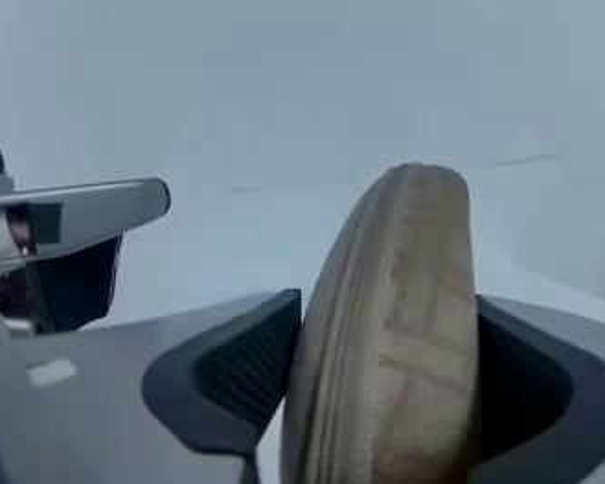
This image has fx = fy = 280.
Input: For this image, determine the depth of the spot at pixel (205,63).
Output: 626mm.
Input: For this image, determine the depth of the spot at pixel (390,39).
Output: 569mm.
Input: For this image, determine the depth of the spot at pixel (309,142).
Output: 650mm.
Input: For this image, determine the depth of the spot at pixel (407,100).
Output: 603mm.
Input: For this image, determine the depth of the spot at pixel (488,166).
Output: 620mm.
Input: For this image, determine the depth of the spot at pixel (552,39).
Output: 495mm.
